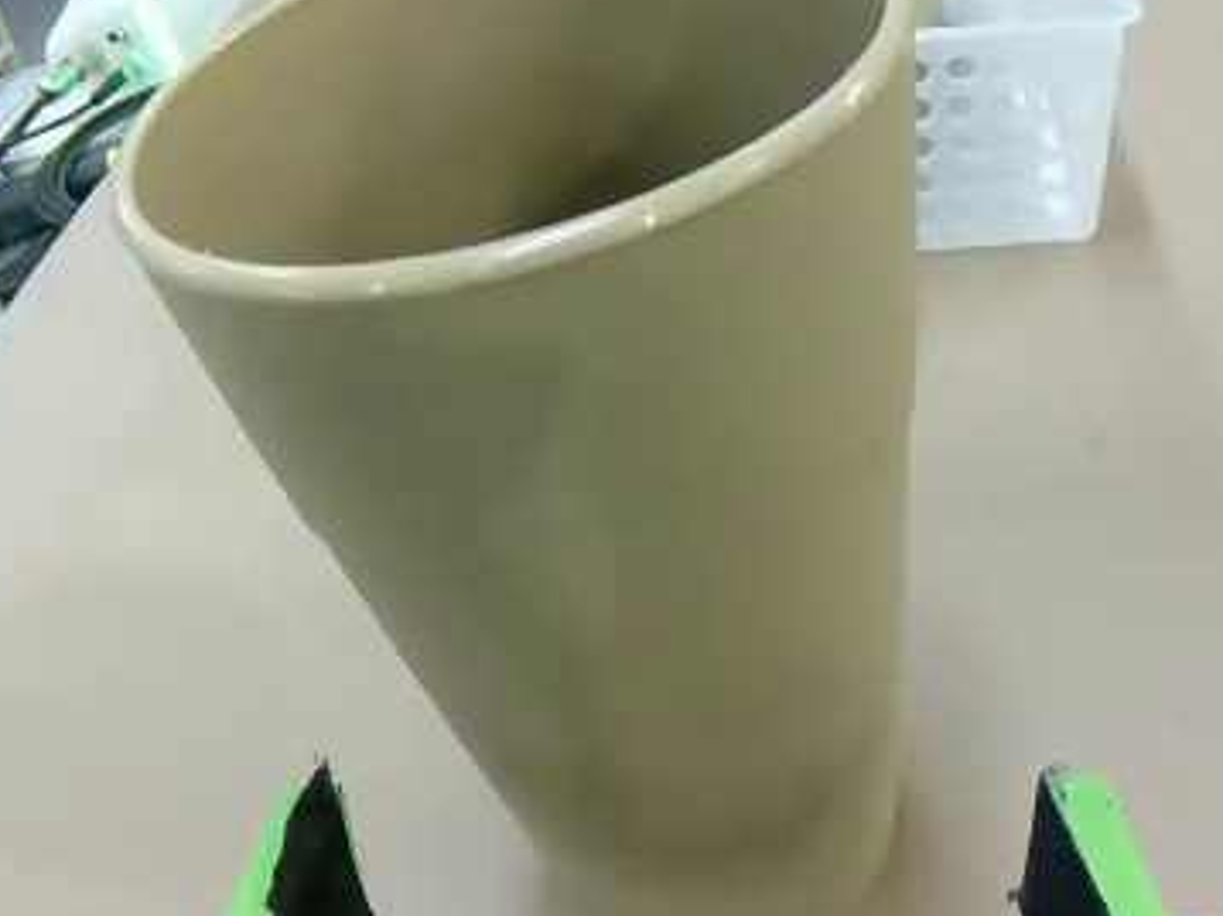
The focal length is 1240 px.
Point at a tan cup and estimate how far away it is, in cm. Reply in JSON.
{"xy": [643, 398], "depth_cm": 10.6}
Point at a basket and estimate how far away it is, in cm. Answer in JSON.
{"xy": [1023, 49], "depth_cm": 29.0}
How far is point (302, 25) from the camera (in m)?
0.142
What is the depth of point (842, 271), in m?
0.112
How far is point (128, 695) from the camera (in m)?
0.278
